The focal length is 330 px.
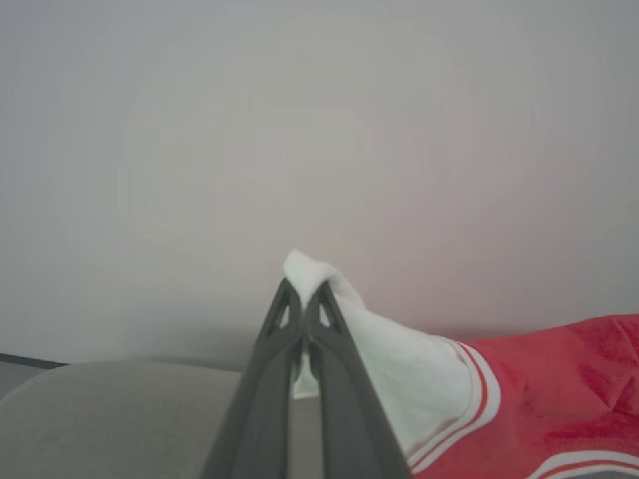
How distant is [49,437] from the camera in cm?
24.9

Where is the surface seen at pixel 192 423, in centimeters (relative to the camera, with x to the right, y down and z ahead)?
(-10.9, 15.7, 27.6)

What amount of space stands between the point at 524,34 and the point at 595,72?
7.0cm

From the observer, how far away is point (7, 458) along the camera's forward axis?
0.763ft

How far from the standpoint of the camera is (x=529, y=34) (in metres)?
0.271

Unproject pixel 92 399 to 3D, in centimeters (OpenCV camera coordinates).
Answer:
(-19.8, 14.1, 27.7)

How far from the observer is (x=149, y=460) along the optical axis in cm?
24.6

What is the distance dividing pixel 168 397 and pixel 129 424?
0.115 feet

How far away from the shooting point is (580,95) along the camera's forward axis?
28.2cm

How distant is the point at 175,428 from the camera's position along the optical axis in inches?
10.59

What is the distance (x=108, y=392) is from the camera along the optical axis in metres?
0.284

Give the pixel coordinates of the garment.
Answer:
[582, 385]

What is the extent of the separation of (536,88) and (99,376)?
0.477 metres

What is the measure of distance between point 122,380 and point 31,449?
0.257ft

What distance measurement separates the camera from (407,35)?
26.9cm
